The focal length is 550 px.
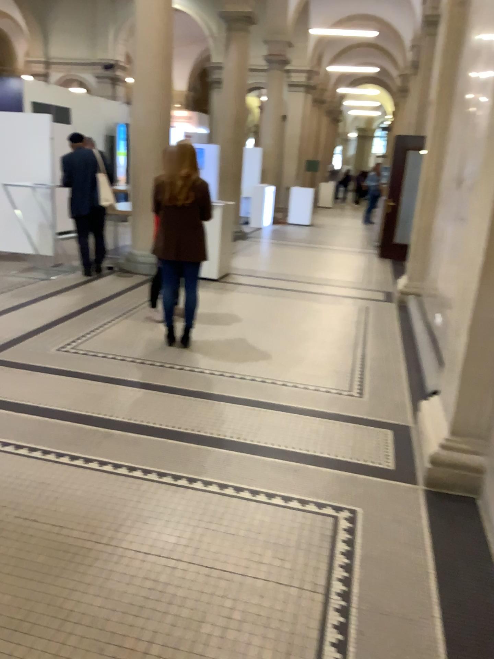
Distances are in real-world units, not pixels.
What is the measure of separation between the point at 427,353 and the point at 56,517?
340 cm

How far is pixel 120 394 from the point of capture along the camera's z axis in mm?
3658

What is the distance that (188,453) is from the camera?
2.98 metres

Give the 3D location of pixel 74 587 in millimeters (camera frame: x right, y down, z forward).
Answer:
(-633, 946, 2016)

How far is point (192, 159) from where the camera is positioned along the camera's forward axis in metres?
4.32

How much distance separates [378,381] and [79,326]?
8.53 feet

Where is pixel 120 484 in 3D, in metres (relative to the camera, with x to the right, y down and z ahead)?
(-0.61, 0.75, 2.66)

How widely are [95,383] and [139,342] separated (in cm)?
86

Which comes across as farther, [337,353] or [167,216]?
[337,353]

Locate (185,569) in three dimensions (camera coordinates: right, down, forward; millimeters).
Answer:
(-244, 936, 2143)

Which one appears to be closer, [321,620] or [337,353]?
[321,620]

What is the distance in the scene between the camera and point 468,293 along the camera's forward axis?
9.06ft

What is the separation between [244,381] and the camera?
13.1ft

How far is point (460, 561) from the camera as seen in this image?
230cm

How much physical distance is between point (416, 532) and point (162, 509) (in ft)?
3.76

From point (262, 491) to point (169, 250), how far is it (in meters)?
2.31

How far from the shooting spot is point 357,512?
8.44 ft

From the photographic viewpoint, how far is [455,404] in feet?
9.33

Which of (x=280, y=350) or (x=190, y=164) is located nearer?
(x=190, y=164)

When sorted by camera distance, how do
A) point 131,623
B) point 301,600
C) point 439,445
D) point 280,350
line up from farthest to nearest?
point 280,350, point 439,445, point 301,600, point 131,623

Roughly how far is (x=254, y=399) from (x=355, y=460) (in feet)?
2.99

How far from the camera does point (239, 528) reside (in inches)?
94.8

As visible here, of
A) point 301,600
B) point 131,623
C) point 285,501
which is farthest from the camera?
point 285,501
